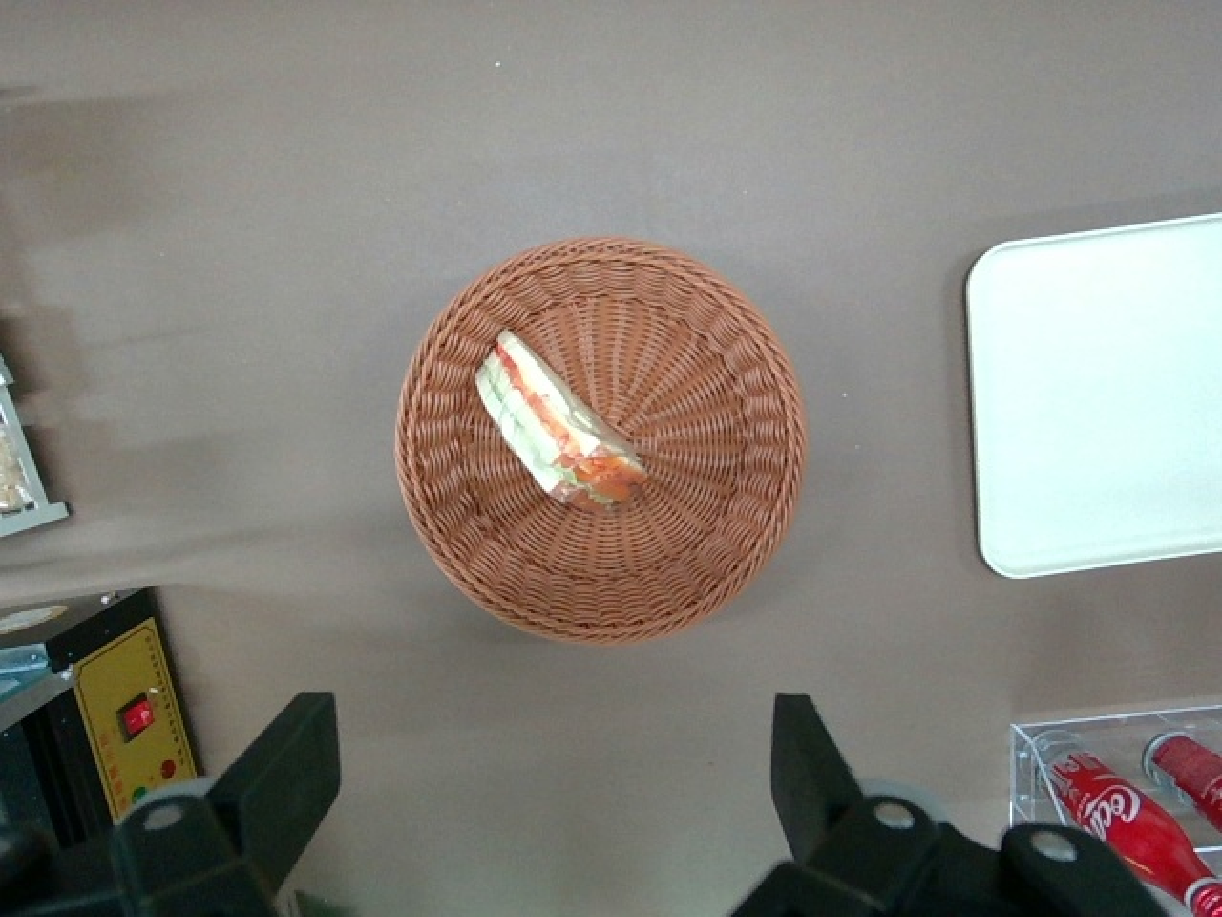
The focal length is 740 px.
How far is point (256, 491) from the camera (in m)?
0.592
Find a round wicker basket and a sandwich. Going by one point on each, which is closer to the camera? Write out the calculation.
Round wicker basket: at (459, 516), depth ≈ 56.6 cm
Sandwich: at (560, 425), depth ≈ 48.9 cm
Depths: 48.9 < 56.6
Closer: sandwich
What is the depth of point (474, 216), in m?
0.557
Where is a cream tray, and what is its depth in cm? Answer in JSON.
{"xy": [1108, 402], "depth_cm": 58.2}
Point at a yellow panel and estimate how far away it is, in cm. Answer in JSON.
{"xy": [136, 717], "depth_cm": 55.6}
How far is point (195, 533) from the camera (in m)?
0.597
